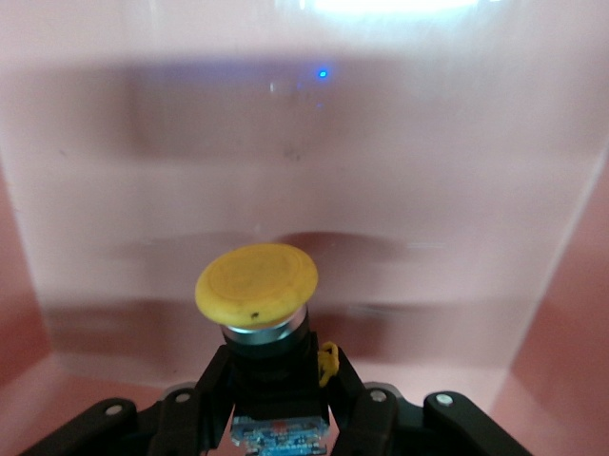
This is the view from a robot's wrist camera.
Between pixel (498, 429) and pixel (320, 194), which is at greater depth?
Answer: pixel (320, 194)
delta depth pixel (27, 232) vs pixel (312, 120)?
Answer: 0.032 m
Determine whether pixel (307, 404) is located at a distance greater than 0.07 m from the camera.
Answer: yes
